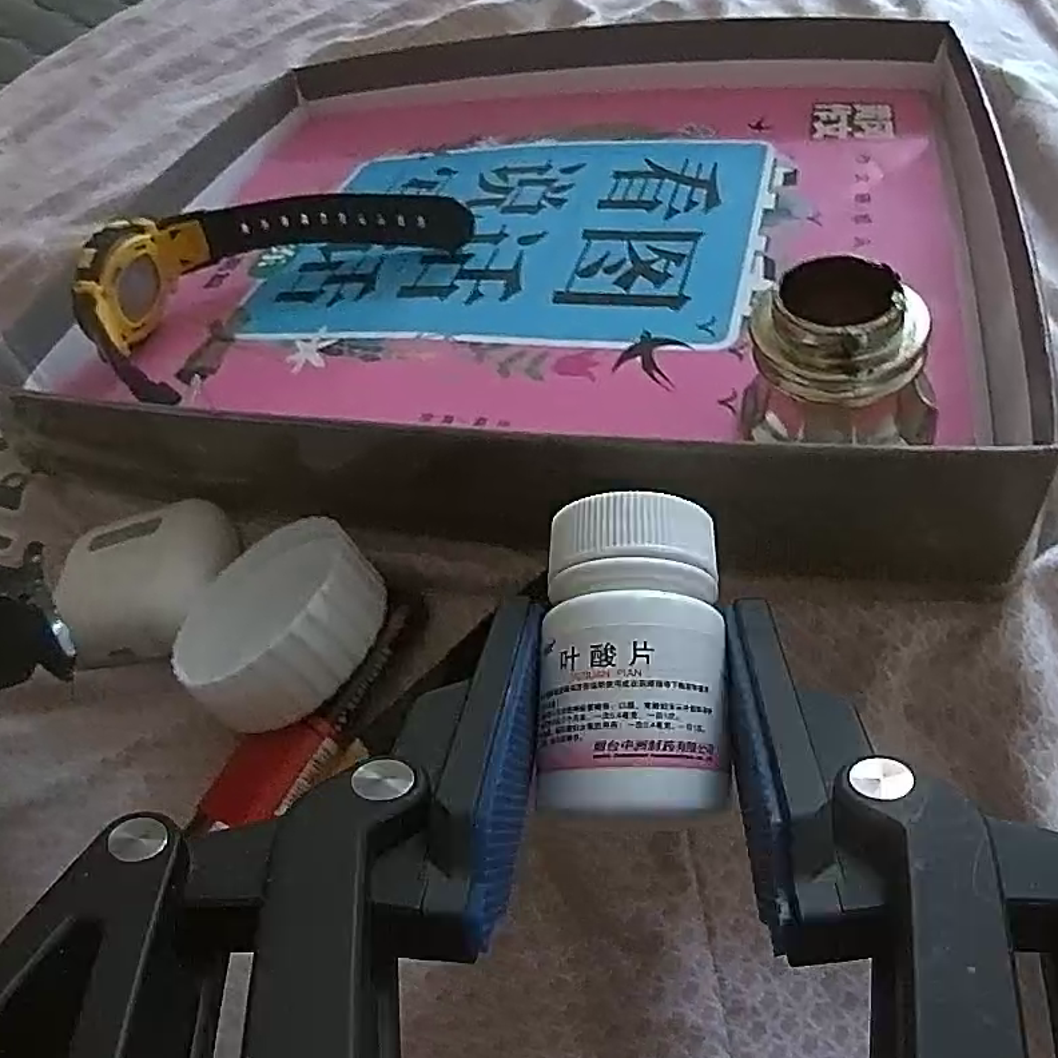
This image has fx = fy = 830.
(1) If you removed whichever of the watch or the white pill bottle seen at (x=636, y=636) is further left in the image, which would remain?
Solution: The white pill bottle
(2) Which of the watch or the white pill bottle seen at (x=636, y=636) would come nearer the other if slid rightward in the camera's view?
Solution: The watch
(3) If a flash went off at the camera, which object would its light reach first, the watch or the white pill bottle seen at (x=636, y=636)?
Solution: The white pill bottle
